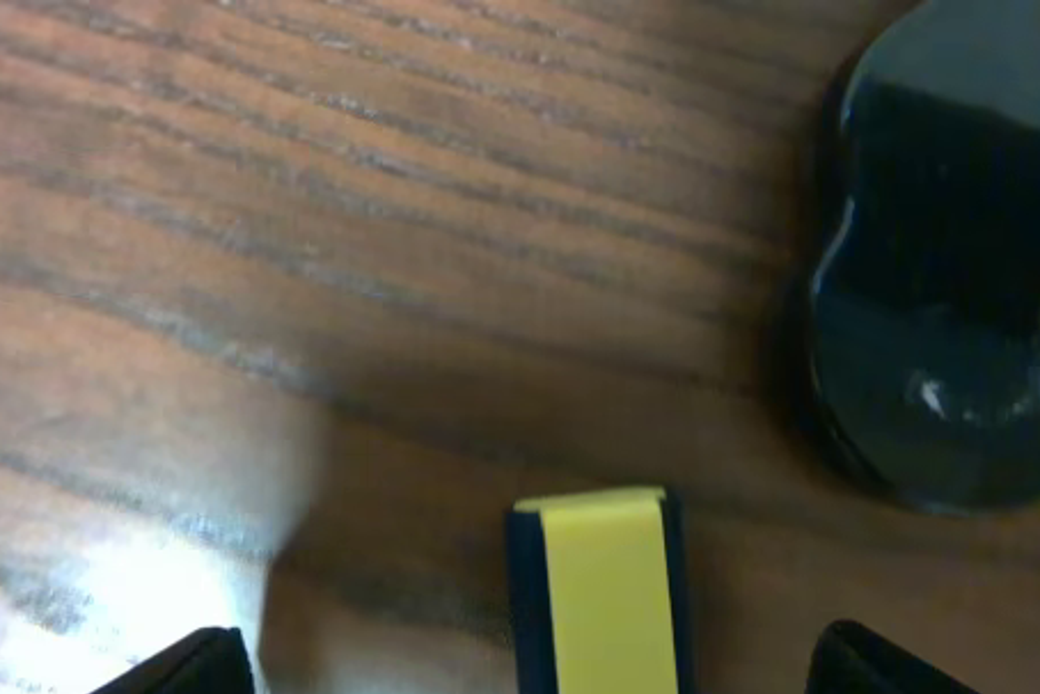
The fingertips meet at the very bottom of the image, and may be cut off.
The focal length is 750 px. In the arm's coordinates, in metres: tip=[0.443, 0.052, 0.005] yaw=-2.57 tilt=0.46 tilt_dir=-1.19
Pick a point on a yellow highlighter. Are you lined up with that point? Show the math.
Yellow highlighter: at (599, 569)
Where the gripper would land: (519, 677)
Gap right in the picture ≈ 0.010 m
Gap up in the picture ≈ 0.015 m
Picture right, in the arm's axes = (cos(yaw), sin(yaw)) = (cos(-2.57), sin(-2.57)) = (-0.841, -0.541)
Picture up, in the arm's axes = (-sin(yaw), cos(yaw)) = (0.541, -0.841)
Move = gap right × picture right + gap up × picture up = 0.010 × (-0.841, -0.541) + 0.015 × (0.541, -0.841) = (0.000, -0.018) m
Target = tip + move = (0.443, 0.052) + (0.000, -0.018) = (0.443, 0.034) m
Length of the move = √(0.000² + (-0.018)²) = 0.018 m
Lined up (within 0.02 m)? 0.018 < 0.02, so yes
